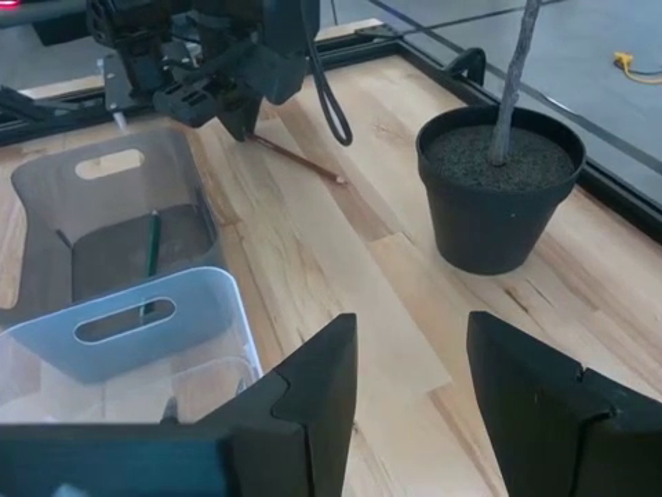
Does the camera see pixel (457, 222) at a greater distance than the pencil at pixel (302, 160)? True or false?
false
In three-dimensional space, how far apart are pixel (378, 303) and pixel (482, 348)? (in centimetres)
~26.0 cm
Compare the depth of pixel (258, 387) and pixel (326, 274). Which is farther?
pixel (326, 274)
quick q: pixel (304, 123) under 70 cm from the cam? True or false?
true
How far is pixel (482, 348) from me, looking through this camera? (in centimetres)
~9.3 cm
For this image, determine the depth of pixel (378, 303). (in centimetres)
~35.2 cm
